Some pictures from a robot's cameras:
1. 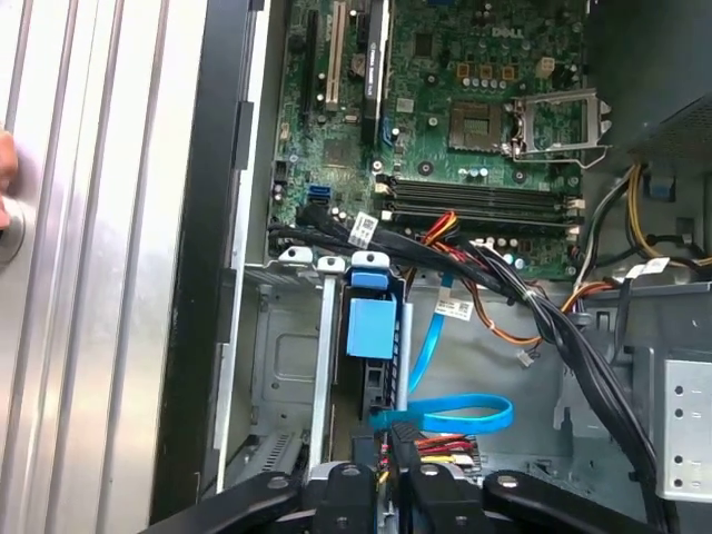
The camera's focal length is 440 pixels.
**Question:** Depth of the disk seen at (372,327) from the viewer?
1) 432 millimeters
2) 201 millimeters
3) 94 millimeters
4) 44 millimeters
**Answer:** 2) 201 millimeters

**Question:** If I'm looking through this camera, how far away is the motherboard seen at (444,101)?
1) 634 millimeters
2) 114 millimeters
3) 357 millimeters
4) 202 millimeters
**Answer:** 3) 357 millimeters

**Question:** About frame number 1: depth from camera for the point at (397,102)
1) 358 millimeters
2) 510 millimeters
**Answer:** 1) 358 millimeters

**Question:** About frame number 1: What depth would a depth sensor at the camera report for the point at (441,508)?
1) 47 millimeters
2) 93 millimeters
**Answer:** 2) 93 millimeters

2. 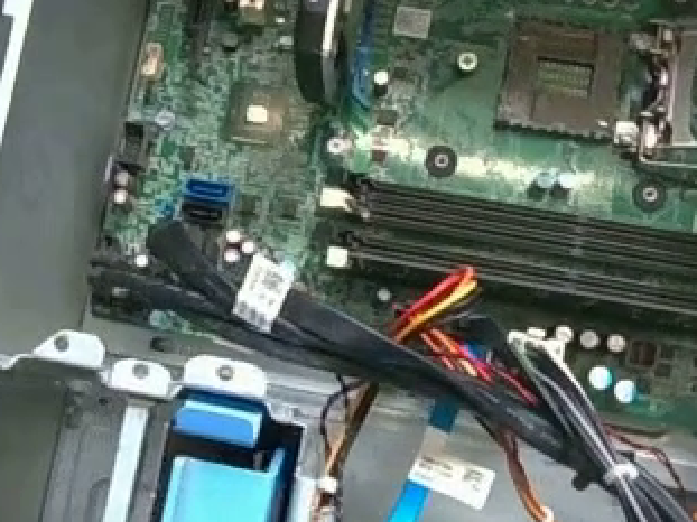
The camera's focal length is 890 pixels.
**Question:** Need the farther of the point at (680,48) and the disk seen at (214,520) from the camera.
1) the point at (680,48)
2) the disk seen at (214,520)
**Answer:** 1) the point at (680,48)

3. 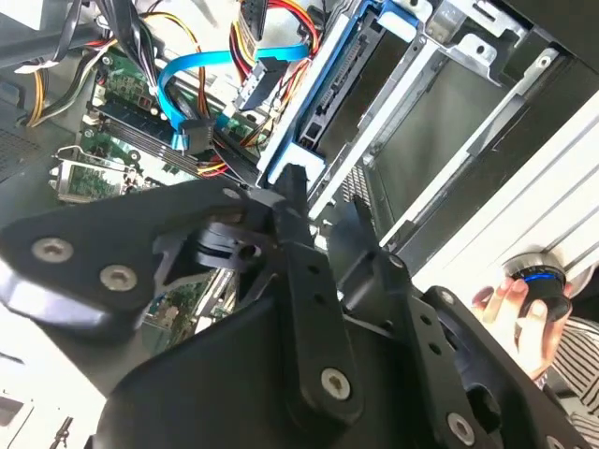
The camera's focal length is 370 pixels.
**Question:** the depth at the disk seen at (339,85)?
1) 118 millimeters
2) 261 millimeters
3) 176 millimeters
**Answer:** 3) 176 millimeters

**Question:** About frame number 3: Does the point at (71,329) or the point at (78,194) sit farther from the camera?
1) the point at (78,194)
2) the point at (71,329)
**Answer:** 1) the point at (78,194)

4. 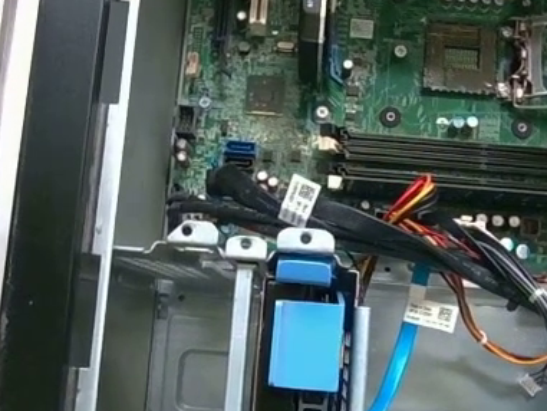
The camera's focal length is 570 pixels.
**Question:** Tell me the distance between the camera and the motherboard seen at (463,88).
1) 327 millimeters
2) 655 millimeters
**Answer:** 1) 327 millimeters

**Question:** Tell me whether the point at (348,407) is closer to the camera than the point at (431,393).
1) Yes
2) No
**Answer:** 1) Yes

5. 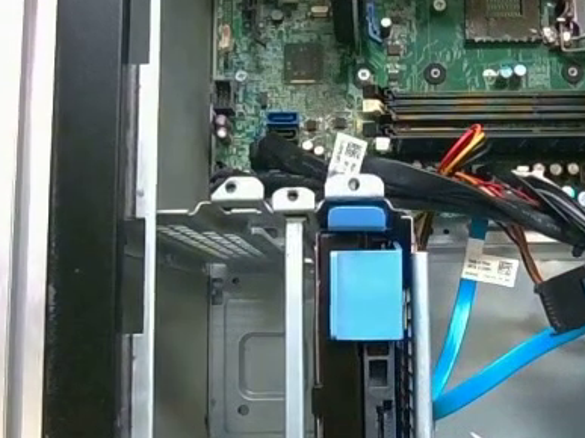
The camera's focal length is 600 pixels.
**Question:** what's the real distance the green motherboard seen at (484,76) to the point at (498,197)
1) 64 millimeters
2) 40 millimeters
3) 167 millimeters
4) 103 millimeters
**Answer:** 4) 103 millimeters

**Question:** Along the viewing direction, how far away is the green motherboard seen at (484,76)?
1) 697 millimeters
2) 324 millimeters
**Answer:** 2) 324 millimeters

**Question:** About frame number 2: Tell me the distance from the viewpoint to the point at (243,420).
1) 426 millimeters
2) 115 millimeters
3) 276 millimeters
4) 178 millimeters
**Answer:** 4) 178 millimeters

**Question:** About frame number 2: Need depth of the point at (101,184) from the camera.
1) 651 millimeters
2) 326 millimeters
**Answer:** 2) 326 millimeters

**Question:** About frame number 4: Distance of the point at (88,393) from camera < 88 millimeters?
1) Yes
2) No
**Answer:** 2) No

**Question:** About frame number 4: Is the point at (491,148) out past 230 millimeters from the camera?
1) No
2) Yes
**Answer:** 2) Yes

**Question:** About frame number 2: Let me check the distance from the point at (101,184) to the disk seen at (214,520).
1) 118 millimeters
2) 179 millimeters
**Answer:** 2) 179 millimeters

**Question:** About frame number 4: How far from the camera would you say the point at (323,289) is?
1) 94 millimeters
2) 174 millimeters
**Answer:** 2) 174 millimeters

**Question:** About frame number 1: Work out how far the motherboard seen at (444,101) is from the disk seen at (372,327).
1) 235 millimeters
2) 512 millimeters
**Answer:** 1) 235 millimeters

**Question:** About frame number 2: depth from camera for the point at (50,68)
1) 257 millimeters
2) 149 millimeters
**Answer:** 1) 257 millimeters

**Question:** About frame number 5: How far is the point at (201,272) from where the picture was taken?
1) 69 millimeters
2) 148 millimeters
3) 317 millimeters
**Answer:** 3) 317 millimeters

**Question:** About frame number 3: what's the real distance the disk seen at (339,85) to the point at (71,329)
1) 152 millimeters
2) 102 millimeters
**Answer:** 1) 152 millimeters

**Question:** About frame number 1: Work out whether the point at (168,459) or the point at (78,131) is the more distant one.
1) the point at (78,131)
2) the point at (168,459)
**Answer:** 1) the point at (78,131)

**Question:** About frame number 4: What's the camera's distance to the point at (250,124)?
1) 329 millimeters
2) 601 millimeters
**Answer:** 1) 329 millimeters

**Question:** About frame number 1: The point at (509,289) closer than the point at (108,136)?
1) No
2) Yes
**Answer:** 2) Yes

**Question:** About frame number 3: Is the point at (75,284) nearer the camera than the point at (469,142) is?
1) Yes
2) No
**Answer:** 1) Yes

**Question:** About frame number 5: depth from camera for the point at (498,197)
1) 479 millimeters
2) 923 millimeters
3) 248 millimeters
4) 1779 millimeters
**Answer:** 3) 248 millimeters

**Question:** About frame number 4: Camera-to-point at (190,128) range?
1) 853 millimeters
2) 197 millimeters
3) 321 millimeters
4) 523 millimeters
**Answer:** 3) 321 millimeters

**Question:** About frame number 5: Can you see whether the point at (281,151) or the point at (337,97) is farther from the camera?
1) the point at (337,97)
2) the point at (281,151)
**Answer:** 1) the point at (337,97)

